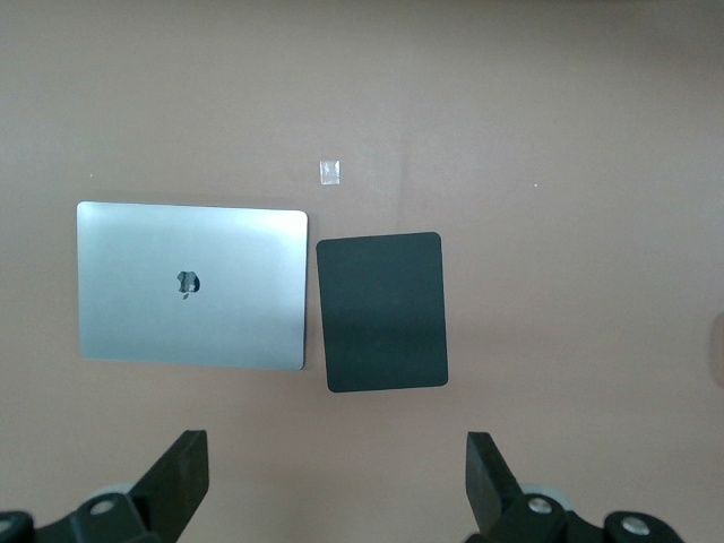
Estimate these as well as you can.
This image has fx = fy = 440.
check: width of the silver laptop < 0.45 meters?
Yes
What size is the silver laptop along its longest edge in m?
0.305
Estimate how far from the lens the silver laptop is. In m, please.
0.578
